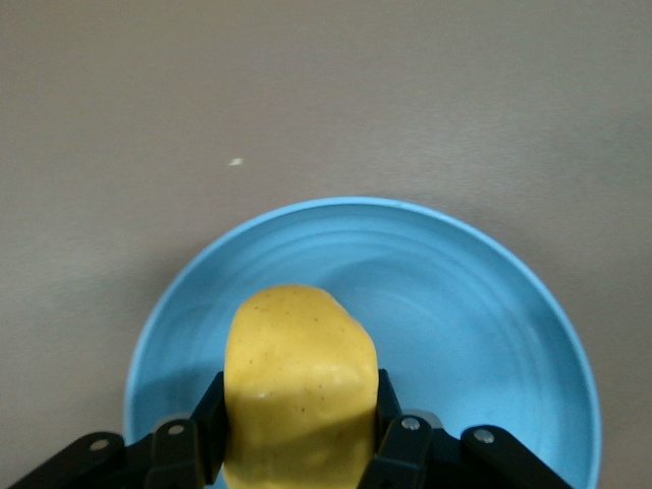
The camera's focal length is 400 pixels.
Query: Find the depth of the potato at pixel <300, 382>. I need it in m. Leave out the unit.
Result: 0.126
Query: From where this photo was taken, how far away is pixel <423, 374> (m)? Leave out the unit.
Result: 0.178
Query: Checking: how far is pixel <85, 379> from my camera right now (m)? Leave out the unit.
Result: 0.197
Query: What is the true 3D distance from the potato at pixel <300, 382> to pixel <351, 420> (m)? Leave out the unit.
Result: 0.020
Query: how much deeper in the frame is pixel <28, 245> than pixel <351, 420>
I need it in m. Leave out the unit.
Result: 0.071
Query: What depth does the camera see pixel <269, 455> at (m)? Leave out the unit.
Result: 0.124
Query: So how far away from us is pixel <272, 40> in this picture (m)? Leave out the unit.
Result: 0.181
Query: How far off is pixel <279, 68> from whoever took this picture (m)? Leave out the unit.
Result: 0.181
